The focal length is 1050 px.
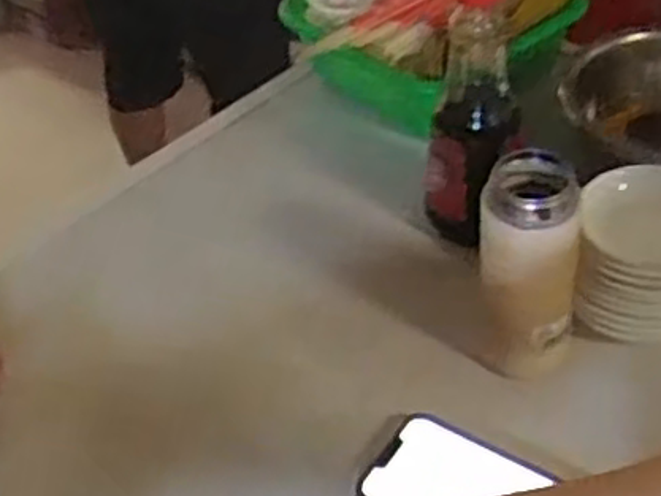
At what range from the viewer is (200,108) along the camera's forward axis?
1948 mm

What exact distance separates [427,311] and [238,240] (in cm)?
16.4

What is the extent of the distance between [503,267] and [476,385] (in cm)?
10.2

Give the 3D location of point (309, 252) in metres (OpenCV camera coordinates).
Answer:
(-0.015, 0.004, 0.787)

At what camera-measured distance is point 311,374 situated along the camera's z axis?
71.4 cm

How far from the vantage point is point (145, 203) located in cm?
83.8

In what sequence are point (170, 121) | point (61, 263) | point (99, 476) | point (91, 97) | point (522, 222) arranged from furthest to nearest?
point (91, 97)
point (170, 121)
point (61, 263)
point (99, 476)
point (522, 222)

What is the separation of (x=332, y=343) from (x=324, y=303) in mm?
38

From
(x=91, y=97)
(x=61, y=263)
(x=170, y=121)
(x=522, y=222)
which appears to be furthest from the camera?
(x=91, y=97)

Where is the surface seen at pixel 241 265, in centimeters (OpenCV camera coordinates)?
(-6.6, 1.3, 78.8)

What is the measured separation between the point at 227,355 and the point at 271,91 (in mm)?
270

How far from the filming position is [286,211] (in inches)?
31.92

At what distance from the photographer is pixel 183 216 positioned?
32.38 inches

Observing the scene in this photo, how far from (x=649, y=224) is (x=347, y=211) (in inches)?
9.44

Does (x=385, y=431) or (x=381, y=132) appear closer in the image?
(x=385, y=431)

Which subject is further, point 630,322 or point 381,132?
point 381,132

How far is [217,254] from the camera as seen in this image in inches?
31.27

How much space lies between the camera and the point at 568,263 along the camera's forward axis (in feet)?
1.999

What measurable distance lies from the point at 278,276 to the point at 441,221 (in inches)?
4.99

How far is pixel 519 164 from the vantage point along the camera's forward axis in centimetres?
61.8

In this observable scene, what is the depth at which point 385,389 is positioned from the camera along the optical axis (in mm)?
686

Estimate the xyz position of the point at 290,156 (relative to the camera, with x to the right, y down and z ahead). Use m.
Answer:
(-0.031, -0.073, 0.838)

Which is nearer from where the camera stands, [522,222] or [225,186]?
[522,222]
